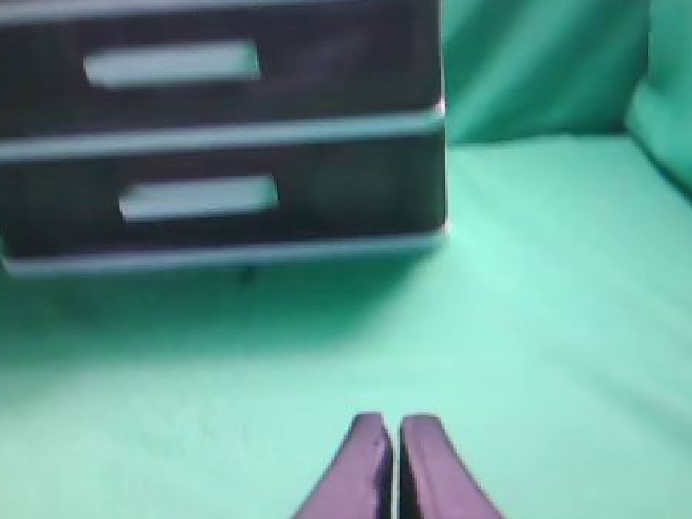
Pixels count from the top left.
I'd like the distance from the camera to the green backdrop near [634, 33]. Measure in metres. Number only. 0.61
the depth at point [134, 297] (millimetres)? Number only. 505
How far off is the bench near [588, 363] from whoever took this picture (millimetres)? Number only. 388
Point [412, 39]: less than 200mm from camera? no
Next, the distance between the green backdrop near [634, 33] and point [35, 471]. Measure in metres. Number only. 0.55
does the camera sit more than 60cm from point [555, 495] no
